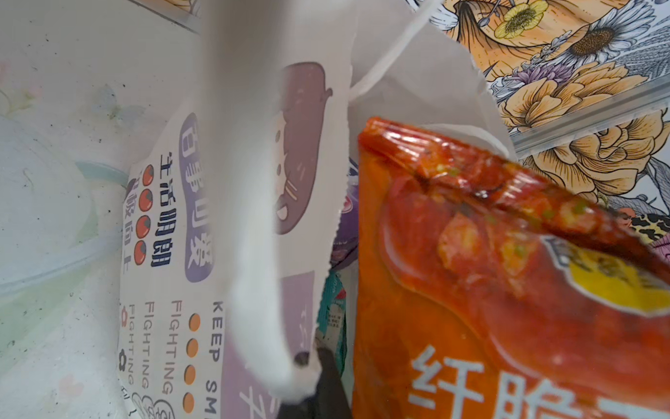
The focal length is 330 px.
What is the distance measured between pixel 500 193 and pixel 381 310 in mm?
46

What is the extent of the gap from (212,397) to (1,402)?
0.634 ft

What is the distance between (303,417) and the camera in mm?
72

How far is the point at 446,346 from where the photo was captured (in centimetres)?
8.4

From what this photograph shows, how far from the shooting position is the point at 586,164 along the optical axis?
698 mm

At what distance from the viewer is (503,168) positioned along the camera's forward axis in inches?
3.78

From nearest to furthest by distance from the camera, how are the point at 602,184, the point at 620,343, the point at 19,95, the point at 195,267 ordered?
1. the point at 620,343
2. the point at 195,267
3. the point at 19,95
4. the point at 602,184

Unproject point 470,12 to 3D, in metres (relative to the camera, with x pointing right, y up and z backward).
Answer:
(0.181, 0.247, -0.437)

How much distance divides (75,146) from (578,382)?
349 mm

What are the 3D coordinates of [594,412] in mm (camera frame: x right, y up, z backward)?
(55, -40, -78)

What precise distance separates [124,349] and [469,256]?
0.796 feet

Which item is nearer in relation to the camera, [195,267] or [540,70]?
[195,267]

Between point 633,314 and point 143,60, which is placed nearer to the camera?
point 633,314

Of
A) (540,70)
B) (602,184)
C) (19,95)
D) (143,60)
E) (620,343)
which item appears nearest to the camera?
(620,343)

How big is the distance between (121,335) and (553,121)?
2.679 feet

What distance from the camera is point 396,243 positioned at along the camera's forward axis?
0.291 ft

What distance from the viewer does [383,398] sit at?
3.68 inches

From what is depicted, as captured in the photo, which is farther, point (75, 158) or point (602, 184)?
point (602, 184)

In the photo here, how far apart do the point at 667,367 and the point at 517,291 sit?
1.21 inches

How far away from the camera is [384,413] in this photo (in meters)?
0.09

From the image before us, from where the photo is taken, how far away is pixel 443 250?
0.09 meters

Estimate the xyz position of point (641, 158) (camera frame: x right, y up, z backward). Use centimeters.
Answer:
(56.1, 9.1, -63.8)

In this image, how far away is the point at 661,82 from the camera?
60.2cm
